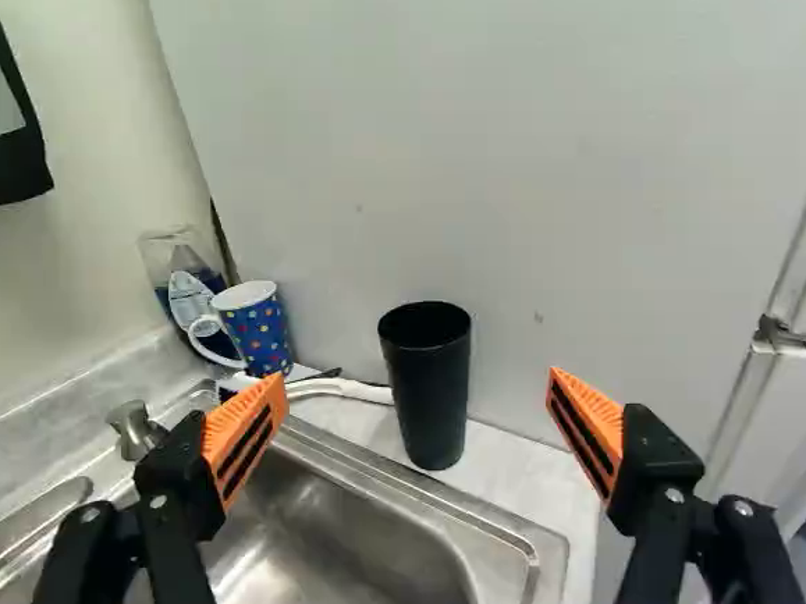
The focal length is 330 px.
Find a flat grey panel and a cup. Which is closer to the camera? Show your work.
Flat grey panel: pixel (582, 166), depth ≈ 25.5 cm
Cup: pixel (426, 401), depth ≈ 31.7 cm
Compare the depths: 25.5 < 31.7
Closer to the camera: flat grey panel
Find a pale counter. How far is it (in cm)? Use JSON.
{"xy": [506, 483], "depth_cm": 34.8}
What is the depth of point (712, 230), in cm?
23.4
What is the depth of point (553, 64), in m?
0.24
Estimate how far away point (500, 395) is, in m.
0.39
